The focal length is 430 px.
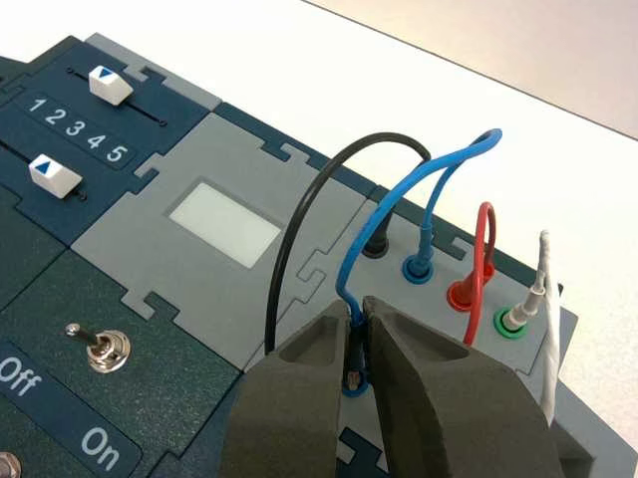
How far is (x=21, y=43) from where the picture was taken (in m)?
0.38

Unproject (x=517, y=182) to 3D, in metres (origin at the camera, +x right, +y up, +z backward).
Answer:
(0.151, 0.043, -0.316)

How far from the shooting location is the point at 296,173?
21.5cm

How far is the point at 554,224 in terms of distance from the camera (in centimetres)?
30.1

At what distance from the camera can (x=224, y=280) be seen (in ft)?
0.62

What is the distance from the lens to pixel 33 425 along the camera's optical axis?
16.0 centimetres

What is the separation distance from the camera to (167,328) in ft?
0.58

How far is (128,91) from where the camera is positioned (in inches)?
9.04

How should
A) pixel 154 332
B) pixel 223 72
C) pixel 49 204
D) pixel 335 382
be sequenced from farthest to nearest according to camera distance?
pixel 223 72
pixel 49 204
pixel 154 332
pixel 335 382

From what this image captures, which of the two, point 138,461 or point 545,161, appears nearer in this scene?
point 138,461

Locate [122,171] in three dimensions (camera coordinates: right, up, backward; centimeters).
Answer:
(-9.8, 3.4, -21.3)

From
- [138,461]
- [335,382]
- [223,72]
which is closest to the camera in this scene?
[335,382]

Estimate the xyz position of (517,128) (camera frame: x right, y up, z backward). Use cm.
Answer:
(16.3, 9.0, -34.0)

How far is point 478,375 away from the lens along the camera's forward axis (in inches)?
3.15

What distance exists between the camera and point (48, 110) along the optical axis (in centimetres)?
23.0

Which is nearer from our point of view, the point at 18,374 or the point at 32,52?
the point at 18,374

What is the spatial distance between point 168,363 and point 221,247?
5.5 centimetres

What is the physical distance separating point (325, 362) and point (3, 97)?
248mm

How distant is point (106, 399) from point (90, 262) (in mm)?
61

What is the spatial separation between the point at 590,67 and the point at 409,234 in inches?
9.29

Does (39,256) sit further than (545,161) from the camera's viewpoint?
No

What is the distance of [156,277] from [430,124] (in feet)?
0.81

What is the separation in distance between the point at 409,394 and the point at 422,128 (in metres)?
0.29
